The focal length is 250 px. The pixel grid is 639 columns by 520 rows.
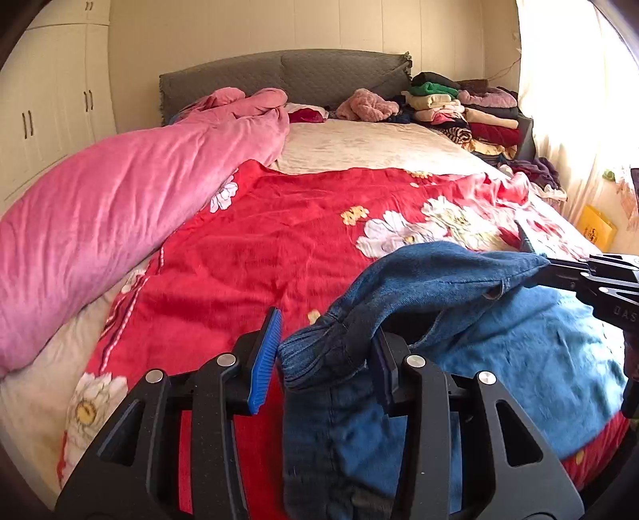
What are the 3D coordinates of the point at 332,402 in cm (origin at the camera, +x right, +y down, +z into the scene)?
(1.0, 10.7, 15.7)

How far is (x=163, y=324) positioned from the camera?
0.235 m

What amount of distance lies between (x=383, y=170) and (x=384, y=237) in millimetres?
253

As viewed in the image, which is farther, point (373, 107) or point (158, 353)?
point (373, 107)

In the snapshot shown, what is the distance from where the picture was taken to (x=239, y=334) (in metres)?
0.236

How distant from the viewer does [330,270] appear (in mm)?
291

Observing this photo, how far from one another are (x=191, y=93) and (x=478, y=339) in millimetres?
2244

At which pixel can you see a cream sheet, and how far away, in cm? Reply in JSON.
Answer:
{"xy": [379, 148], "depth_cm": 85.1}

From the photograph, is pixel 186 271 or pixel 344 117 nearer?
pixel 186 271

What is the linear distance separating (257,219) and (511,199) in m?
0.594

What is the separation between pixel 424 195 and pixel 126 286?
1.700ft

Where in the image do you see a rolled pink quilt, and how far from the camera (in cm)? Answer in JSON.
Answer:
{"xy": [120, 216], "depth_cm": 27.7}

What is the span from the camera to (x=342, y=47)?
1556mm

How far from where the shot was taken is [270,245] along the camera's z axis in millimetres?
308

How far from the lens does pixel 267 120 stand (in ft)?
3.003

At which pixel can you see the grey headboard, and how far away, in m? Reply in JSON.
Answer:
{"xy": [280, 76], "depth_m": 1.533}

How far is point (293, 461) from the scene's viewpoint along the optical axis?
122mm

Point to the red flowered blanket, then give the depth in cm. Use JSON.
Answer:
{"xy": [260, 248], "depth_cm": 30.4}

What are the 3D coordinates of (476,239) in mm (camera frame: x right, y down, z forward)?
(256, -27, 341)

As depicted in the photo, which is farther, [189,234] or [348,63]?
[348,63]

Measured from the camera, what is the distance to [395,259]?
0.125 metres

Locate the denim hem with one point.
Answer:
[320,352]
